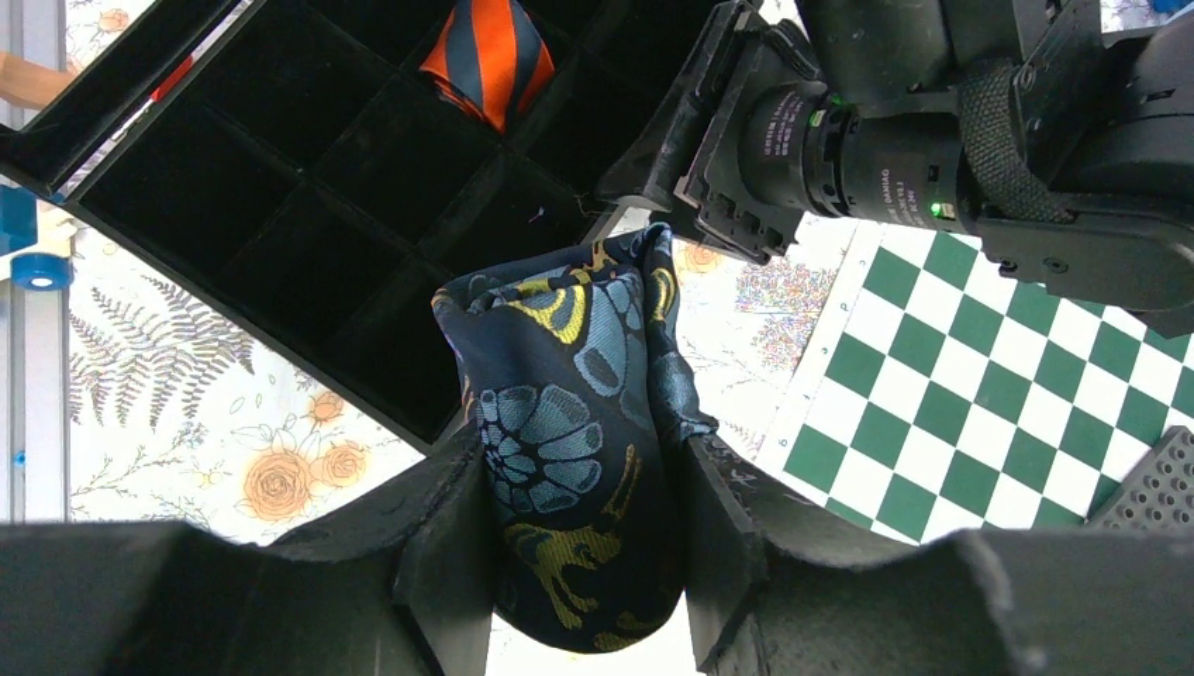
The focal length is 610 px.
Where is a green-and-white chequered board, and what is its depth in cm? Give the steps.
Location: (984, 397)
Endpoints: (814, 336), (1126, 472)
Span in the image = sqrt((1126 - 814)^2 + (472 - 336)^2) = 340 px
Physical span ≈ 26.1 cm
Depth = focal length * physical span / span in the image = 610 * 26.1 / 340 = 46.8 cm
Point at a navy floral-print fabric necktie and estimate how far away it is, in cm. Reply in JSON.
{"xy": [558, 323], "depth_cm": 11.0}
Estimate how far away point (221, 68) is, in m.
0.342
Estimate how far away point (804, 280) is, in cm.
44.1
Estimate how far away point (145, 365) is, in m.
0.378
